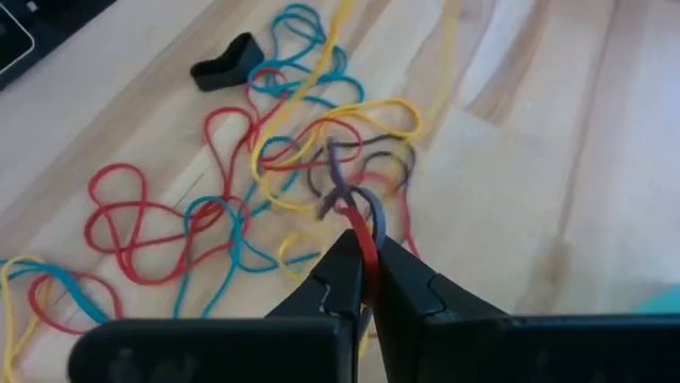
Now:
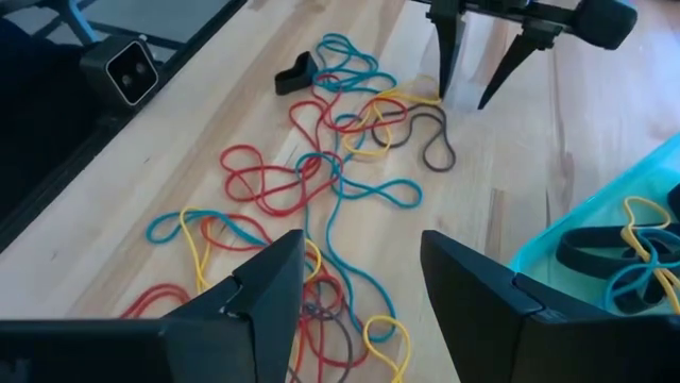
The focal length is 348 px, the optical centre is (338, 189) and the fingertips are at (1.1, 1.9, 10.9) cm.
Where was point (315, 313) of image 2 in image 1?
out of view
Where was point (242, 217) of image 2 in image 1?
[96, 279]
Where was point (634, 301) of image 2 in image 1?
out of view
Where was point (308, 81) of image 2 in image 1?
[241, 78]
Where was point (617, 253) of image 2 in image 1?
out of view
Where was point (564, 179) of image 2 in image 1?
[550, 286]
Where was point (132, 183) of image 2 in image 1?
out of view
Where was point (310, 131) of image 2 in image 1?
[225, 155]
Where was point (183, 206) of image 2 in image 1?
[18, 251]
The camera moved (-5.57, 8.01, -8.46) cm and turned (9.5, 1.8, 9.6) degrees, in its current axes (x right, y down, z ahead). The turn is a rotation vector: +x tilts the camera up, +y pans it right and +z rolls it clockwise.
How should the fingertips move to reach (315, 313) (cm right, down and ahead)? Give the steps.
Same point in image 1: out of view, so can't triangulate
Depth ≈ 21.9 cm
Right of the camera = (x - centre x) × depth / focal length = (315 - 338) × 21.9 / 348 = -1.4 cm
Down from the camera = (y - centre y) × depth / focal length = (313 - 189) × 21.9 / 348 = 7.8 cm
From the fingertips = (right, down, depth) - fingertips = (-1.4, 7.8, 21.9) - (1.1, 1.9, 10.9) = (-2.5, 5.9, 11.0) cm
If I closed now, would that point be between the fingertips? no
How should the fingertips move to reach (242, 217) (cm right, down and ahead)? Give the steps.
Same point in image 1: (96, 279)
Lens distortion: small
With the camera's turn undone = (96, 279) rotated by (-9.5, -1.8, -9.6) degrees = (87, 392)
Parallax in y = 392 - 217 = 175 px
Pixels from centre = 392 - 189 = 203 px
Depth = (focal length × move down - pixels from centre × move ahead) / parallax = (348 × 8.01 - 203 × (-8.46)) / 175 = (2787.48 - (-1717.38)) / 175 = 4504.86 / 175 = 25.7 cm
Right of the camera = (x - centre x) × depth / focal length = (242 - 338) × 25.7 / 348 = -7.1 cm
Down from the camera = (y - centre y) × depth / focal length = (217 - 189) × 25.7 / 348 = 2.1 cm
From the fingertips = (right, down, depth) - fingertips = (-7.1, 2.1, 25.7) - (1.1, 1.9, 10.9) = (-8.2, 0.2, 14.8) cm
If I closed now, would that point be between the fingertips? no
